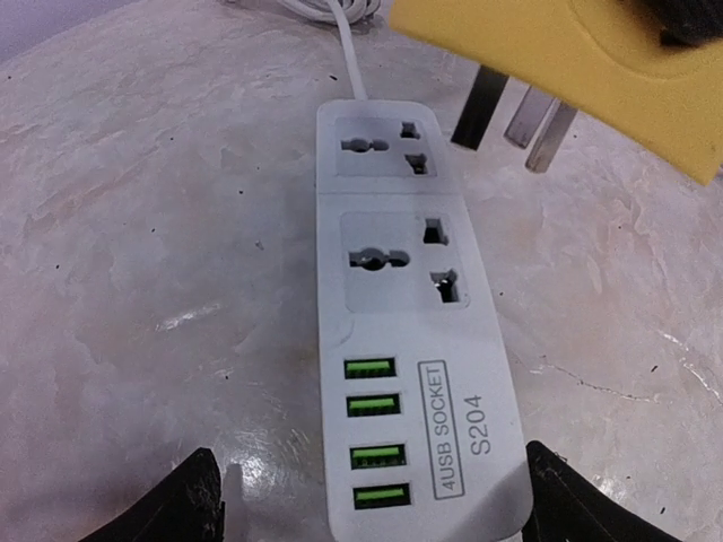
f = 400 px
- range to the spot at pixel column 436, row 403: 8.9 cm
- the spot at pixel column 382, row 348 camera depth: 9.6 cm
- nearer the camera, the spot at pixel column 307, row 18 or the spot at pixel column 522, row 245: the spot at pixel column 522, row 245
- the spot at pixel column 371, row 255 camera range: 11.3 cm
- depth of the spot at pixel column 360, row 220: 11.9 cm
